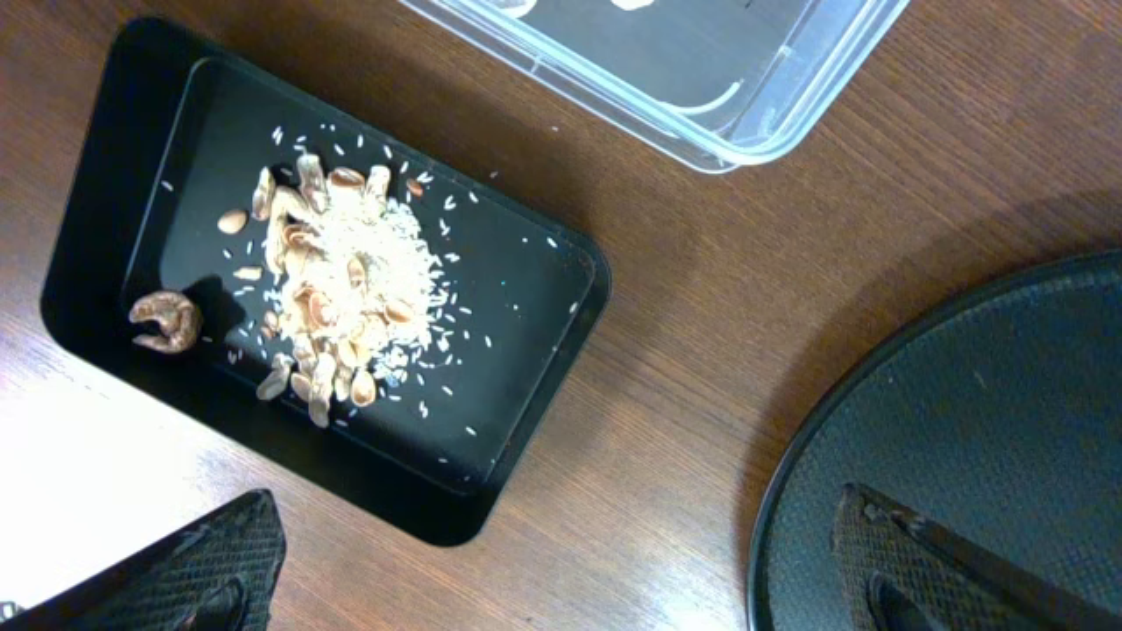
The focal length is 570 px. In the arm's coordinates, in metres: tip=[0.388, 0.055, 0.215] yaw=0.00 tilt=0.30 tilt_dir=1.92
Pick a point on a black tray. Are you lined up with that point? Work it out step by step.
Black tray: at (193, 107)
Where the gripper would land: (603, 312)
Gap right in the picture ~ -0.226 m
Gap up in the picture ~ 0.106 m
Picture right, in the arm's axes = (cos(yaw), sin(yaw)) = (cos(0.00), sin(0.00)) = (1.000, 0.000)
Picture up, in the arm's axes = (-sin(yaw), cos(yaw)) = (0.000, 1.000)
Move = gap right * picture right + gap up * picture up = -0.226 * (1.000, 0.000) + 0.106 * (0.000, 1.000) = (-0.226, 0.106) m
Target = tip + move = (0.388, 0.055) + (-0.226, 0.106) = (0.162, 0.161) m
Length of the move = sqrt((-0.226)**2 + 0.106**2) = 0.250 m
Lined up (within 0.02 m)? 0.250 >= 0.02, so no
